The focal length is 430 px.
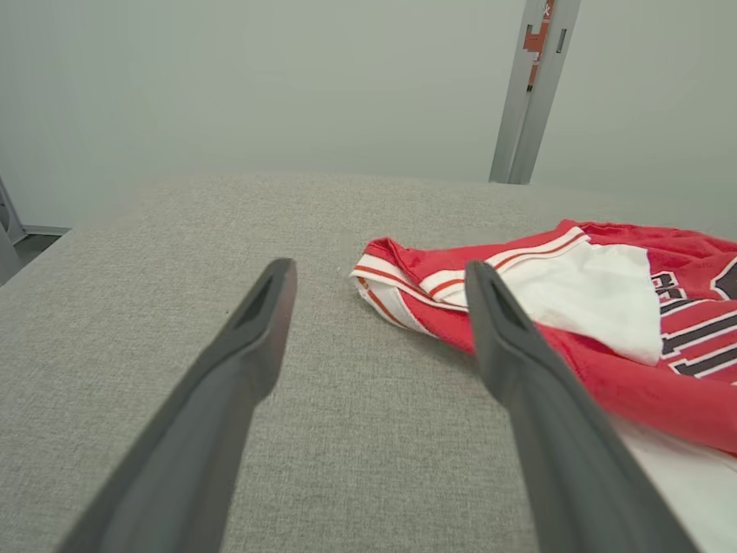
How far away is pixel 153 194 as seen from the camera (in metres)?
0.416

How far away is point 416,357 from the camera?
0.243 meters

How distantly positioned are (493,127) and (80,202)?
2.642ft

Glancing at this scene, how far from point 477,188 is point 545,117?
36.6 centimetres

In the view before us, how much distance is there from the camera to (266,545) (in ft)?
0.567

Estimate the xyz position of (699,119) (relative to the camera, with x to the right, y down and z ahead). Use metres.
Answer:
(0.559, -0.265, 0.685)

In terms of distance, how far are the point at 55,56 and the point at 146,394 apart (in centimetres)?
73.7

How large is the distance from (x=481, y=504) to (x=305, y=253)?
20.1cm

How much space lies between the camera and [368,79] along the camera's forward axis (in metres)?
0.673

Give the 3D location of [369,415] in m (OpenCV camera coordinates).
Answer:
(0.001, 0.069, 0.216)

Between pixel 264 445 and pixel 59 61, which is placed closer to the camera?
pixel 264 445

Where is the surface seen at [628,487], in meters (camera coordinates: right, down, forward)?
(0.034, 0.027, 0.056)

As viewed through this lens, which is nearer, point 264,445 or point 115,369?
point 264,445

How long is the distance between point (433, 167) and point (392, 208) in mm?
407

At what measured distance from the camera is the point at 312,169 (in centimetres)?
76.4

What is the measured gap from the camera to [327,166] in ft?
2.492

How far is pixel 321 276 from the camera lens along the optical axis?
297 millimetres

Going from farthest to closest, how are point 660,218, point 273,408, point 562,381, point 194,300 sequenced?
point 660,218 → point 194,300 → point 273,408 → point 562,381

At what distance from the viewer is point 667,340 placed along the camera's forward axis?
0.227 m

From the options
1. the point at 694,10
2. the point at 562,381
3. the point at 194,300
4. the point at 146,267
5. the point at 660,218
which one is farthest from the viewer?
the point at 694,10

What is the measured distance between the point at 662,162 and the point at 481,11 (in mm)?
423

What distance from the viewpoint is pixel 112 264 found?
0.313 meters

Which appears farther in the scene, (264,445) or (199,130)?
(199,130)
